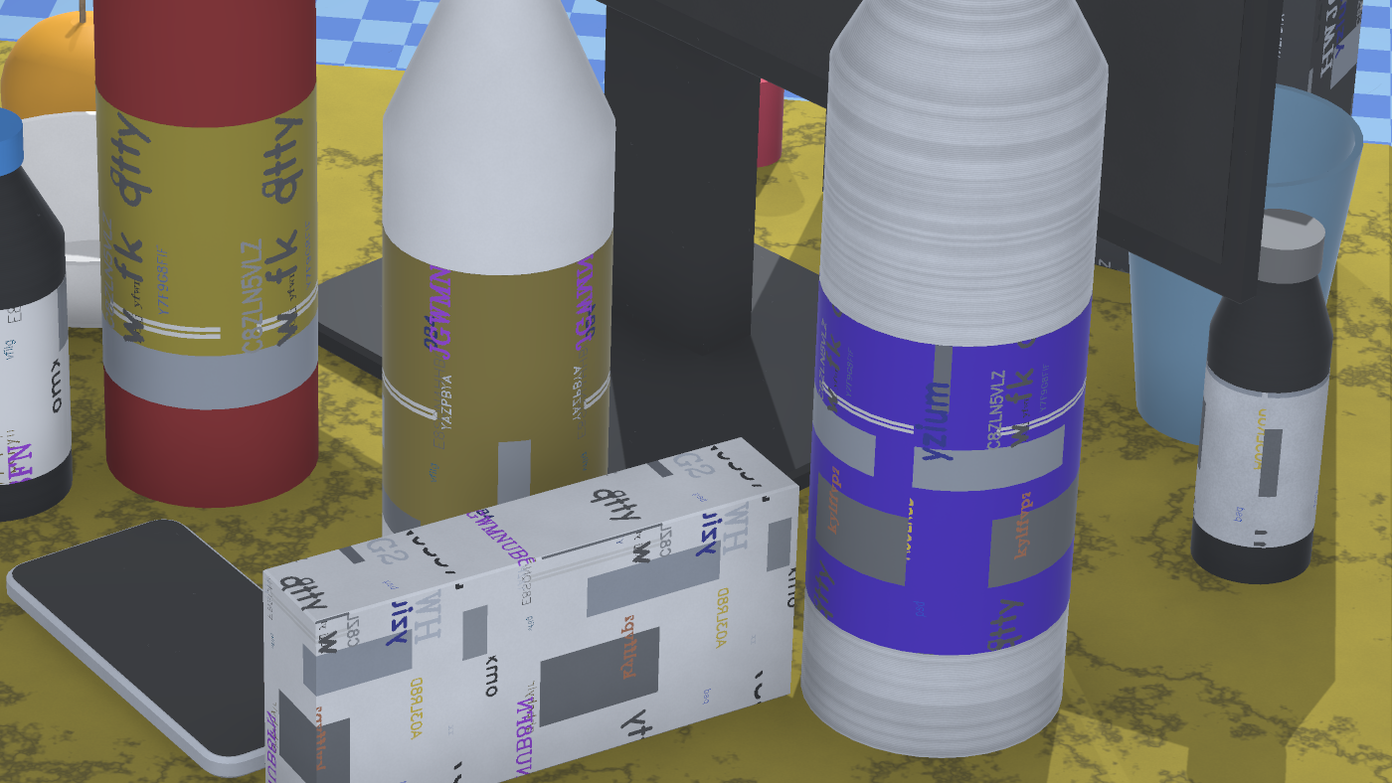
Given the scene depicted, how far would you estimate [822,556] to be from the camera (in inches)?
69.33

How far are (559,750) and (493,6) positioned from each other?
24.5 cm

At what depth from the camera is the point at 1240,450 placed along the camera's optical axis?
184.7 centimetres

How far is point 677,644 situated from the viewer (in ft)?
5.786

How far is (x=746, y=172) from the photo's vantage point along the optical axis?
195.9 cm

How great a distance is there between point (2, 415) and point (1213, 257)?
1.396 feet

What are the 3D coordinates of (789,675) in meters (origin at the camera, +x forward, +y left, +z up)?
(1.797, -0.031, -0.095)

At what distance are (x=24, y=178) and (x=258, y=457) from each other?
13.1 centimetres

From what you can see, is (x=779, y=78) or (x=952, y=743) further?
(x=779, y=78)

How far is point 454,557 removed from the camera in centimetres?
171.4

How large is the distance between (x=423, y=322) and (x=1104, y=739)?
0.265 metres

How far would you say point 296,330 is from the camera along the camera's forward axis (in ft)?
6.169

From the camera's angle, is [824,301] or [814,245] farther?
[814,245]

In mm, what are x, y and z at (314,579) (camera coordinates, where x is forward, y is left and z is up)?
(1700, 120, -60)

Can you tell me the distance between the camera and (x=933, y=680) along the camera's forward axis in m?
1.756

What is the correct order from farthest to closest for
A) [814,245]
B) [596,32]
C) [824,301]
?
[596,32] > [814,245] > [824,301]

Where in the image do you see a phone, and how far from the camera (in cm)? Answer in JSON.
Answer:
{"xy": [162, 634], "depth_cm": 180.7}

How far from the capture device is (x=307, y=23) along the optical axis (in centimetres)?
183.1
